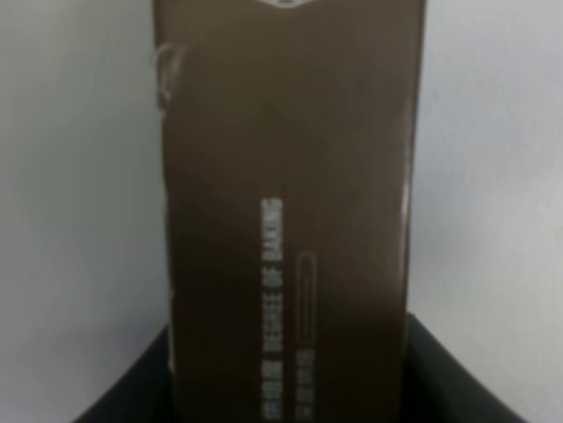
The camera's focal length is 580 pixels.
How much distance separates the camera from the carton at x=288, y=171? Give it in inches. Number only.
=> 3.2
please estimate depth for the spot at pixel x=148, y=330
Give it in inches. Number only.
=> 6.4
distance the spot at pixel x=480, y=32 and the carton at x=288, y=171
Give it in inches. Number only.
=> 3.0
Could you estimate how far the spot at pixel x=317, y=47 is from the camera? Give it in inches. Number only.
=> 3.0
